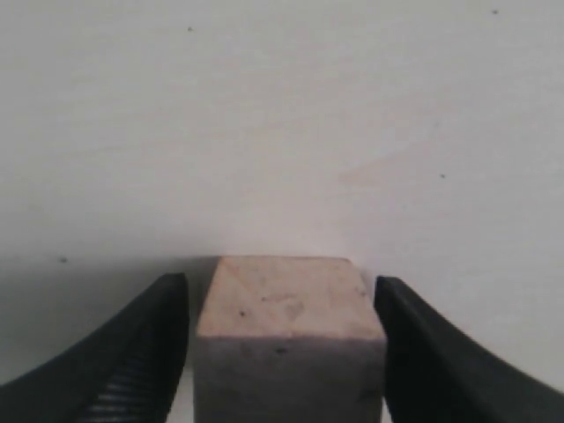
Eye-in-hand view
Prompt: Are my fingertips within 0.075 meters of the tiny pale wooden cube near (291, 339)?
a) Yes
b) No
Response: a)

